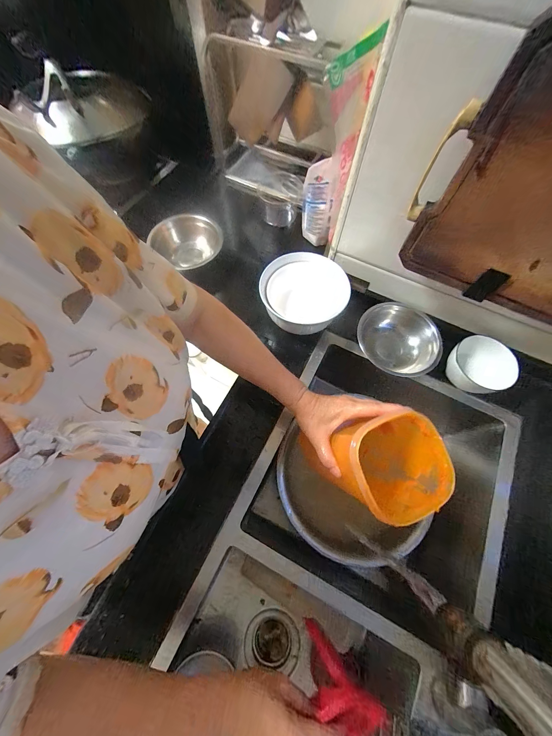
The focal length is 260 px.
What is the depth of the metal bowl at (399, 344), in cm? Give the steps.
Edge pixels: (357, 339), (442, 339)
True size ~ 17.5 cm
Size in pixels = 442 - 357 = 85 px
Depth = focal length * true size / size in pixels = 260 * 17.5 / 85 = 53.5 cm
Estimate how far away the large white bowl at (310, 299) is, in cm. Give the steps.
Edge pixels: (258, 292), (350, 292)
True size ~ 19.2 cm
Size in pixels = 350 - 258 = 92 px
Depth = focal length * true size / size in pixels = 260 * 19.2 / 92 = 54.3 cm
